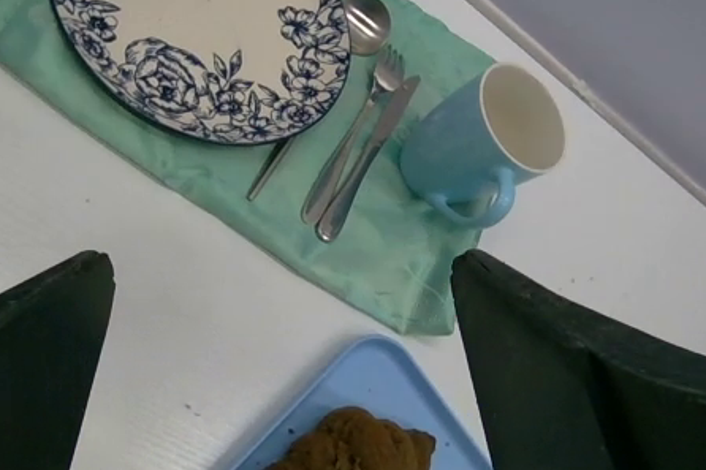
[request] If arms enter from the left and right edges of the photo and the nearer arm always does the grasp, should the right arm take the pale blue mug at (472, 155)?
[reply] yes
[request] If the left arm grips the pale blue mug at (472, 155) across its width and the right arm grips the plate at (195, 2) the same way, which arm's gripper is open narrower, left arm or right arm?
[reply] left arm
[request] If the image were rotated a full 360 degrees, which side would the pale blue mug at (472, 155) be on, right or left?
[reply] right
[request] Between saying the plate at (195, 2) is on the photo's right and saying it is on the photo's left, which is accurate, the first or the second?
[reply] the second
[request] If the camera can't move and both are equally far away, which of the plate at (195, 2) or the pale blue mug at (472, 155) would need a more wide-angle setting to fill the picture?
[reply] the plate
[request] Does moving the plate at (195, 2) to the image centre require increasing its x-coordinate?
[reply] yes
